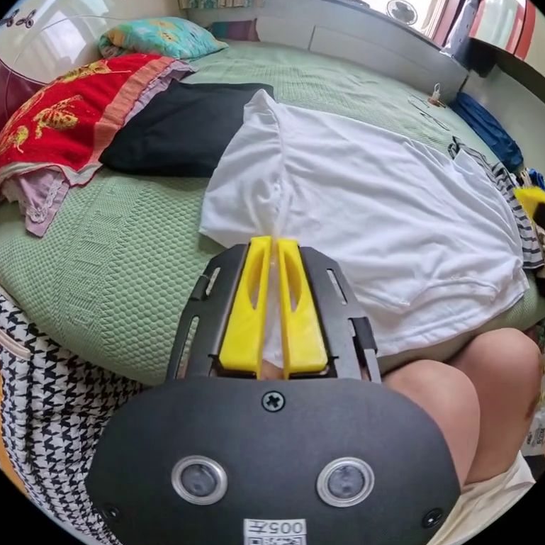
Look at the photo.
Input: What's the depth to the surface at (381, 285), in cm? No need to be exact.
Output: 22 cm.
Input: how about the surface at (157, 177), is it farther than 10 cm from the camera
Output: Yes.
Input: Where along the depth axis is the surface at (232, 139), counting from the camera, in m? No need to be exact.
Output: 0.23 m.
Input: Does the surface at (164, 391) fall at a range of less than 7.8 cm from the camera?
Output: Yes.
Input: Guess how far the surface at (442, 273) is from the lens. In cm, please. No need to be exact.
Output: 23 cm.
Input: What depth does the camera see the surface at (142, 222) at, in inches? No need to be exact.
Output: 8 in.
